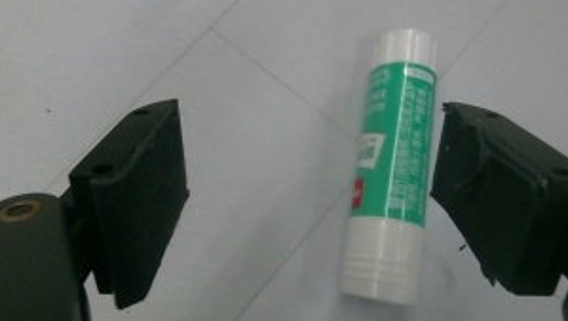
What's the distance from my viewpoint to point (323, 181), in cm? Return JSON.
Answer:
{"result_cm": 16.0}
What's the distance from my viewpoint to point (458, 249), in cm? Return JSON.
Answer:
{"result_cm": 14.9}
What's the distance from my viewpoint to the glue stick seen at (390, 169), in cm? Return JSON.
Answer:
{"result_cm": 13.6}
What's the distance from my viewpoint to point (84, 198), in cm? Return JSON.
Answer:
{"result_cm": 7.7}
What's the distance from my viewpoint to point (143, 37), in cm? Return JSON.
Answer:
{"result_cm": 18.6}
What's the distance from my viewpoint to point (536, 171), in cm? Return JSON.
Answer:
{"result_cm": 7.6}
